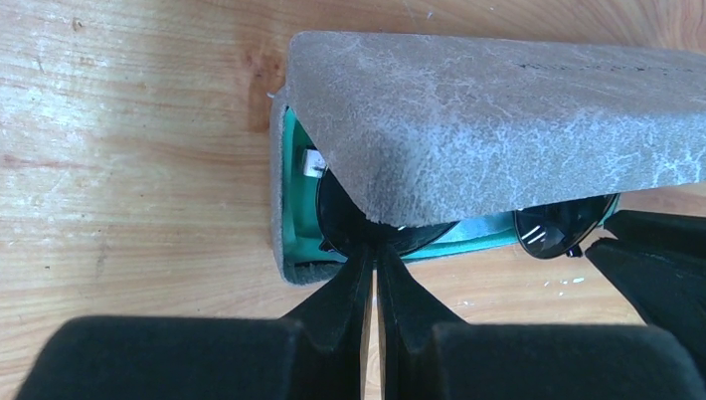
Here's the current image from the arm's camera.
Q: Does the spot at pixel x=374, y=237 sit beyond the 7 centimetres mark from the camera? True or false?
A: true
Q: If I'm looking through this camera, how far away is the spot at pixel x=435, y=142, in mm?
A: 60 millimetres
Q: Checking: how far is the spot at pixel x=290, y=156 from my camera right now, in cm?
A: 13.2 centimetres
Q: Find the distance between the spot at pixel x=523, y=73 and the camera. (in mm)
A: 92 millimetres
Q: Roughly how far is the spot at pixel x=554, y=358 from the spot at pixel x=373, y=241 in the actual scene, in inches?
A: 4.5 inches
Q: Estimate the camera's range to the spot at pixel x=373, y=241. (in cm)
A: 14.4 centimetres
